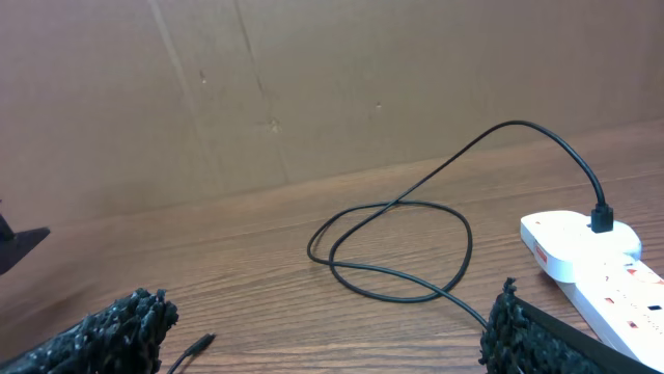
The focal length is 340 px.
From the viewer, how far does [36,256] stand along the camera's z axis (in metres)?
0.639

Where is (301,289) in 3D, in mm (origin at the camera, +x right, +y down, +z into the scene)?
(-31, 118, 382)

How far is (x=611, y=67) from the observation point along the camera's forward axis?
1.732 ft

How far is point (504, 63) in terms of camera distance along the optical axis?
1.772 feet

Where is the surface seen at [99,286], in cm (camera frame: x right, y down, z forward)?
(-33.7, 14.8, 48.9)

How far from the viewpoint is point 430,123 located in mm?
591

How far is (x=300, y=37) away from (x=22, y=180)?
673 millimetres

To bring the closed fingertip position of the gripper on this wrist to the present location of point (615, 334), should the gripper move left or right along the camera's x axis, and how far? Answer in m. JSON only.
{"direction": "right", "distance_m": 0.201}

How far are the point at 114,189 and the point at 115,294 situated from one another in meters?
0.326

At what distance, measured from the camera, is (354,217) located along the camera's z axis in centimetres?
49.5

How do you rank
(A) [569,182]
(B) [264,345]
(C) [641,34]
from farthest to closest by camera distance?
(C) [641,34] > (A) [569,182] > (B) [264,345]

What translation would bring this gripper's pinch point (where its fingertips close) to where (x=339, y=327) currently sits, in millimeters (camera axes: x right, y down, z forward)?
(10, 101, 227)

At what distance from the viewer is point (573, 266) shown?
267 millimetres

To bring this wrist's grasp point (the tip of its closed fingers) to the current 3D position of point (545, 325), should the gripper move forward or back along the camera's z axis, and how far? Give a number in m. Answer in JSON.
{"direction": "back", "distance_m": 0.023}

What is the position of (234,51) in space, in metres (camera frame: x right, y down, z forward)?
(-0.160, -0.228, 0.572)

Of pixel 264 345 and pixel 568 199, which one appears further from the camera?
pixel 568 199

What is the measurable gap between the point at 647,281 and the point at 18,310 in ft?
2.427

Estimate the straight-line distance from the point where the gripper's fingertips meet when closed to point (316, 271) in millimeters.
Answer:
317

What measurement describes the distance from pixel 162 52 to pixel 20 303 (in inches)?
17.69

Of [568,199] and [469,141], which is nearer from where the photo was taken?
[568,199]

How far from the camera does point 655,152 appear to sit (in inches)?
18.15

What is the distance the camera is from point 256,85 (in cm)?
59.2

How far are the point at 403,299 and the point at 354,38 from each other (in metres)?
0.412

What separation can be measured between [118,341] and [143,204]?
0.730 m

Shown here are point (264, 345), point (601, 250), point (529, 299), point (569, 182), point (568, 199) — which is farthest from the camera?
point (569, 182)

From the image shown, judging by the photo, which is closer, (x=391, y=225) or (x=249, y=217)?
(x=391, y=225)

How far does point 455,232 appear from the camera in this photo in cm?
40.9
